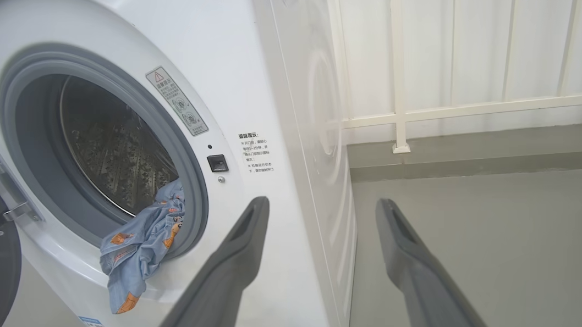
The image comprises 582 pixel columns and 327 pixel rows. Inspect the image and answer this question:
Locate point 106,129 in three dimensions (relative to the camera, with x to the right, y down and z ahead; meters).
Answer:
(-0.350, -0.063, 0.545)

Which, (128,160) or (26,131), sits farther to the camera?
(128,160)

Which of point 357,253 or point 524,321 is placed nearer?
point 524,321

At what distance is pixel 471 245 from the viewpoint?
692 millimetres

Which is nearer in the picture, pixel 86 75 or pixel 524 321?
pixel 86 75

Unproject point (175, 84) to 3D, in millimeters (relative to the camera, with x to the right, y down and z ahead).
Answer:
(-125, -86, 312)

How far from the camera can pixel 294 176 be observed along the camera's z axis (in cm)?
30.4

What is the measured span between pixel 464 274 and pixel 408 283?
2.369 ft

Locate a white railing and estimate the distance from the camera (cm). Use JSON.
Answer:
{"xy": [397, 73], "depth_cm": 108.0}

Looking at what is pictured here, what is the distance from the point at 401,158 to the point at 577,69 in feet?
2.366

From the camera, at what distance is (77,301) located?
574mm

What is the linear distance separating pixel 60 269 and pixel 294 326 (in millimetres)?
465

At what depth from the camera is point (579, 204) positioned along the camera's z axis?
28.26 inches

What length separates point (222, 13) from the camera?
0.250m

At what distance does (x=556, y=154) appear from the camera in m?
0.876

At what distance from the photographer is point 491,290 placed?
0.557 metres

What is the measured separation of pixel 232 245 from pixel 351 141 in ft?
4.277

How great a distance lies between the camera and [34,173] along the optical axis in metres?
0.454
